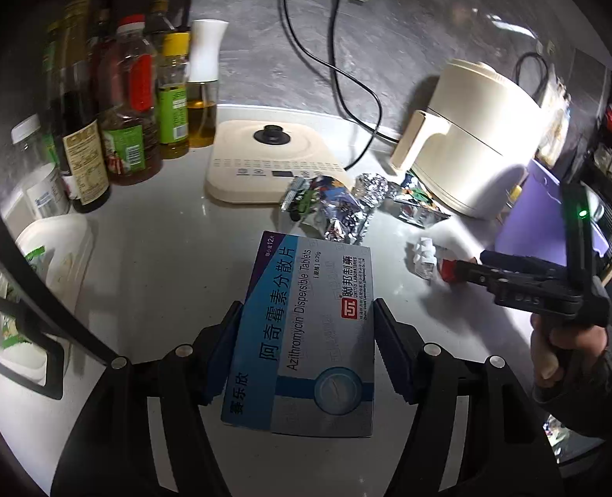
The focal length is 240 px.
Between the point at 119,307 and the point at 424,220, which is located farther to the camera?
the point at 424,220

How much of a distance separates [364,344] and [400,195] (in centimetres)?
22.3

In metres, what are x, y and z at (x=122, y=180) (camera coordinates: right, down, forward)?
(-0.233, -0.085, 0.228)

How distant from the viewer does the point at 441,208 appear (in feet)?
1.18

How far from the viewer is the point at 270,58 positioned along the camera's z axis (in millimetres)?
309

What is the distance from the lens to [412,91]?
385mm

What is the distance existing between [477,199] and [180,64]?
495 mm

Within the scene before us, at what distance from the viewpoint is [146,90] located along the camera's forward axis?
18.0 cm

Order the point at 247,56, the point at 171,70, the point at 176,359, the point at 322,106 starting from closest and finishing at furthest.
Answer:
the point at 176,359
the point at 171,70
the point at 247,56
the point at 322,106

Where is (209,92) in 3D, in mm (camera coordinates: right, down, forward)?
(-146, -235, 284)

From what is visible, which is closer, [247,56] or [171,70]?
[171,70]

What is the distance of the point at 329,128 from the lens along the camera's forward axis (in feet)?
1.38

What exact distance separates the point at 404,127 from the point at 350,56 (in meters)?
0.20

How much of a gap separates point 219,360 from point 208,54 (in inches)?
14.42

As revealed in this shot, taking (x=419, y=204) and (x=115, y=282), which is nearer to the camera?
(x=115, y=282)

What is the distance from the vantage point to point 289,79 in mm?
346

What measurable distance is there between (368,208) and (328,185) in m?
0.05

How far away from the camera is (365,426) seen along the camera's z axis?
0.254 ft

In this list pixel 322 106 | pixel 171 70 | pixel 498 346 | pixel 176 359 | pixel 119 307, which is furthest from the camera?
pixel 322 106

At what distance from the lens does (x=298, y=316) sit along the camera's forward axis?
10.6 centimetres

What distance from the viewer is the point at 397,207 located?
283 mm

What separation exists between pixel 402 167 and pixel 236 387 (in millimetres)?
390

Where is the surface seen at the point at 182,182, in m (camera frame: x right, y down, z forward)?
(-0.154, -0.081, 0.261)
